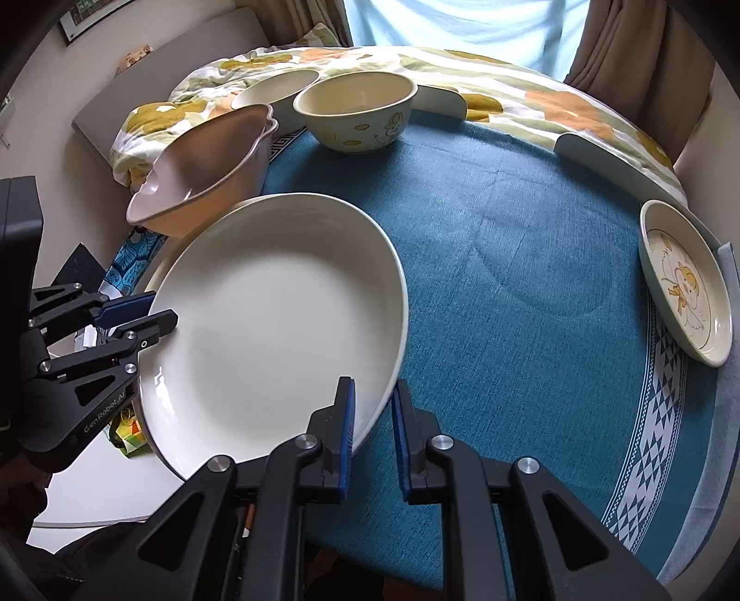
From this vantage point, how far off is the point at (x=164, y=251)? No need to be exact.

23 cm

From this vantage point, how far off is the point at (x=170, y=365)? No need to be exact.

15 cm

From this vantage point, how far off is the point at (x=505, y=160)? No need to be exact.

21 cm

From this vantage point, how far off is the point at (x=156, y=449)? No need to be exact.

12 cm

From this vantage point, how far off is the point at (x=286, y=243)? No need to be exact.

17 cm

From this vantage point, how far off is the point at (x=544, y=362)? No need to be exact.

15 cm

